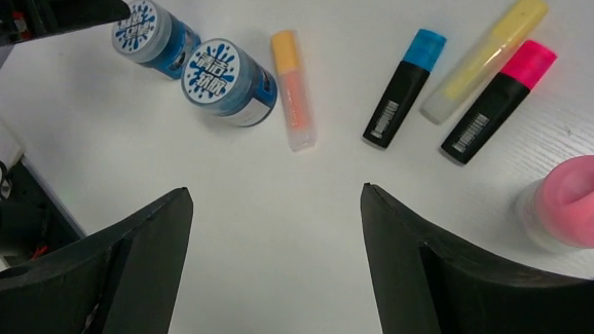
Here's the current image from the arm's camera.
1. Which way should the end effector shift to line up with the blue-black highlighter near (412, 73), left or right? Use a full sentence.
The side of the gripper that the blue-black highlighter near (412, 73) is on is the right.
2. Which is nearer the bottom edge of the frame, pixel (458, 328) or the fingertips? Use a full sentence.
Pixel (458, 328) is closer to the bottom edge than the fingertips.
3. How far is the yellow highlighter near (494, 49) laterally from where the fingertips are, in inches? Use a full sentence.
I need to move sideways to line up with the yellow highlighter near (494, 49), and the move is 6.5 inches right.
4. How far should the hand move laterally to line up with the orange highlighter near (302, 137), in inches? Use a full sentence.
The side-to-side move that centers the gripper on the orange highlighter near (302, 137) is 0.7 inches right.
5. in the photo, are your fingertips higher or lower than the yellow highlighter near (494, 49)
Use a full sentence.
The fingertips are lower in the photo.
